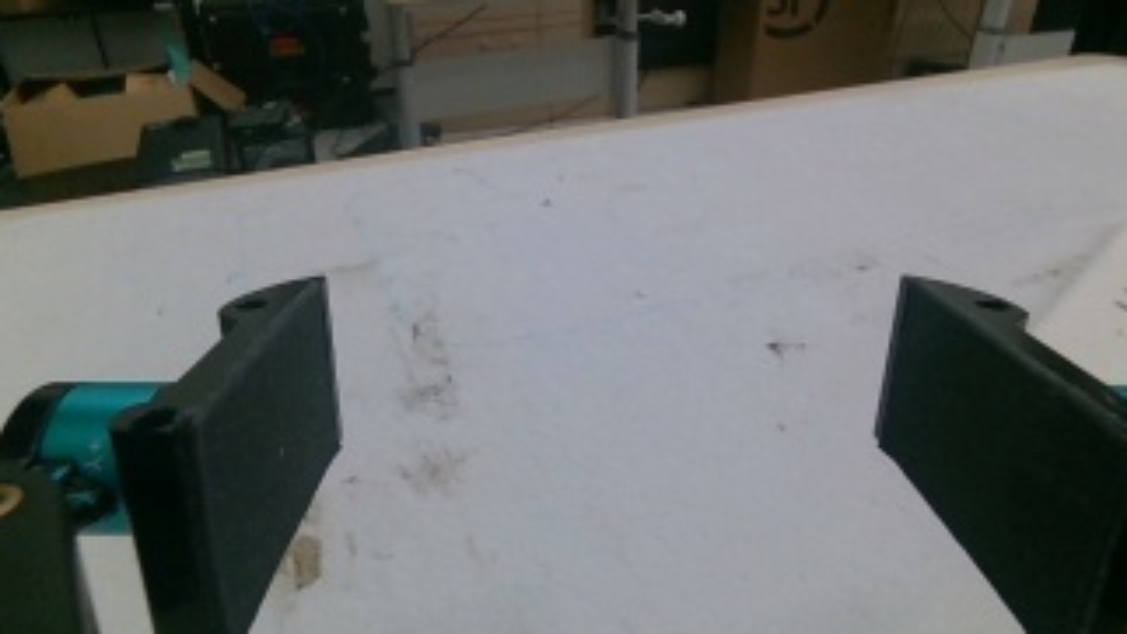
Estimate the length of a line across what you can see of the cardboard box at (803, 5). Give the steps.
Actual size ≈ 57.4 cm
Edge pixels: (726, 5), (897, 5)
Apparent size = 897 - 726 = 171 px
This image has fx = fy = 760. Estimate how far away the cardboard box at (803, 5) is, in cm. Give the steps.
Depth = focal length · actual size / apparent size = 760 · 57.4 / 171 = 255.1 cm
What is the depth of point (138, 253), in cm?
34.4
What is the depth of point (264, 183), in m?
0.414
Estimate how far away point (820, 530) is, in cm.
19.1
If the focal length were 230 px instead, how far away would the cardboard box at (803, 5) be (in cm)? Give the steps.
Depth = focal length · actual size / apparent size = 230 · 57.4 / 171 = 77.2 cm
